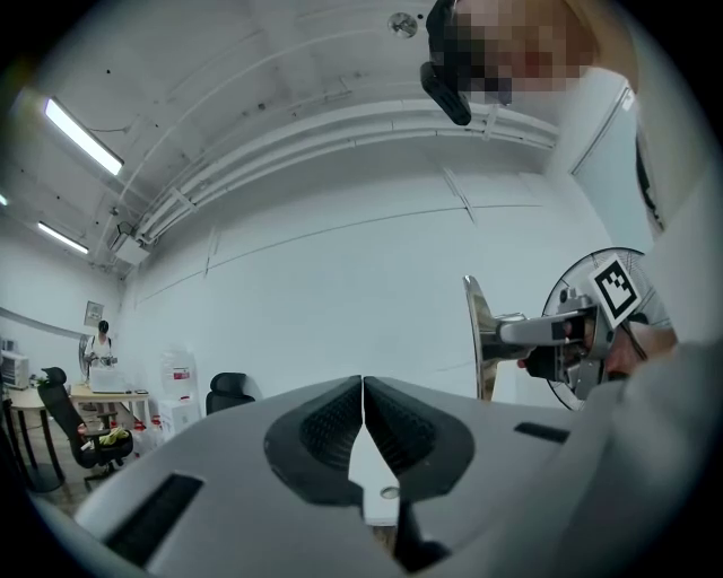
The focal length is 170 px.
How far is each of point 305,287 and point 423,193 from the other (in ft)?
3.764

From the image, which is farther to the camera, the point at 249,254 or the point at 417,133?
the point at 249,254

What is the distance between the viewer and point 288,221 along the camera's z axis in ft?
4.443

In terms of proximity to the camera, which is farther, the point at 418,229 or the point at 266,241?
the point at 266,241

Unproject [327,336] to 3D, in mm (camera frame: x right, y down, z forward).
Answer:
(-219, 297, 1025)

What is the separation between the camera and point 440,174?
4.060ft

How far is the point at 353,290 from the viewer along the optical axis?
42.39 inches

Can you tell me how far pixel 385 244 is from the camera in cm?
112.6

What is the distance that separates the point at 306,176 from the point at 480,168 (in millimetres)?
1690

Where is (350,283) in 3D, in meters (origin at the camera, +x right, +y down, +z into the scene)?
(-0.075, -0.035, 1.092)

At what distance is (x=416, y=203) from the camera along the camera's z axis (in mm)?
1182

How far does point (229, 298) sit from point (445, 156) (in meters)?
2.374

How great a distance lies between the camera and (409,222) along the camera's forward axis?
1144 millimetres

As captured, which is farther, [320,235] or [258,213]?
[258,213]

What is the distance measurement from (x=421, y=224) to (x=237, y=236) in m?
1.704

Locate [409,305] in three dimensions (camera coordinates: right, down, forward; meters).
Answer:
(0.280, 0.096, 0.989)

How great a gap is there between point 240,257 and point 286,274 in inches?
23.75

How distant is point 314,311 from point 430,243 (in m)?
0.892

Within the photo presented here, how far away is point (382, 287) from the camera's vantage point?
3.442 ft

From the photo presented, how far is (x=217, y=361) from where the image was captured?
1.124 meters

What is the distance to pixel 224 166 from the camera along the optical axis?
39.13 inches
